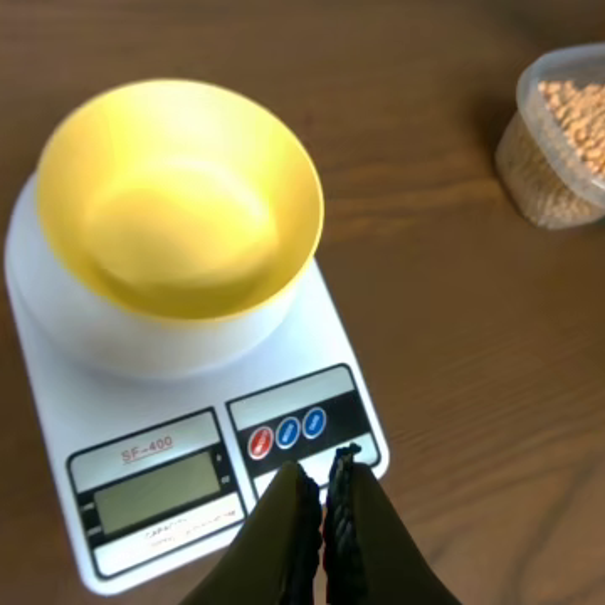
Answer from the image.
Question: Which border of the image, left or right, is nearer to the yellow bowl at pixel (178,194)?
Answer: Left

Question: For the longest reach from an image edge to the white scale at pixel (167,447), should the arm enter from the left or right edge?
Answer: Right

